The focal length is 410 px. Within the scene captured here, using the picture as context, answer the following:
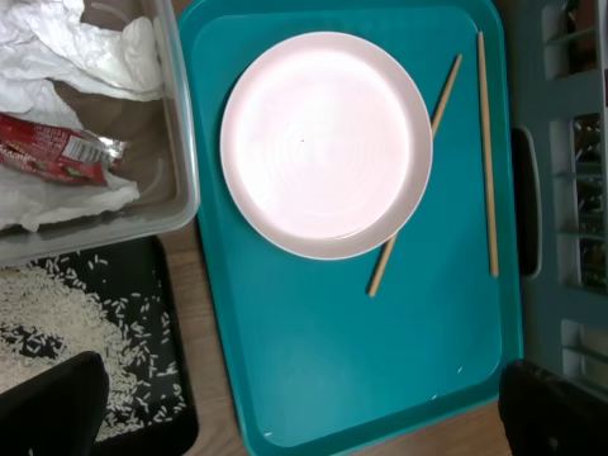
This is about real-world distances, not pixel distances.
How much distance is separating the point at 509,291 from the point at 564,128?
168mm

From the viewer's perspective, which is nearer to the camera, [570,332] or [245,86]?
[245,86]

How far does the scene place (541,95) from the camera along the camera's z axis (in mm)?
370

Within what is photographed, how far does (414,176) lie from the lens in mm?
377

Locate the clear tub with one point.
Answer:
(184, 152)

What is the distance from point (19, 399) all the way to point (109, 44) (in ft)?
0.958

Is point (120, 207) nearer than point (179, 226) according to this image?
No

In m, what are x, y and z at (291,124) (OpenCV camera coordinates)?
(-0.010, -0.087, 0.346)

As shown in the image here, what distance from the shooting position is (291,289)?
0.366 meters

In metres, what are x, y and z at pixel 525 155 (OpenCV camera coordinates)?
(0.215, -0.071, 0.398)

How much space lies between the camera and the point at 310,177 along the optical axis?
35.6 cm

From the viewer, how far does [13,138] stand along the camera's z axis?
273 mm

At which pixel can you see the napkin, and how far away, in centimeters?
(38, 44), 28.1 centimeters

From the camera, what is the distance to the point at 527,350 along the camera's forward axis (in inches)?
17.12

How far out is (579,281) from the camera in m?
0.374

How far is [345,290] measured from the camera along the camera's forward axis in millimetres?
380

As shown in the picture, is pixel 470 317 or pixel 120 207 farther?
pixel 470 317

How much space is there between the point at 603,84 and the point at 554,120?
0.162 feet

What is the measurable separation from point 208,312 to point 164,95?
0.582 feet
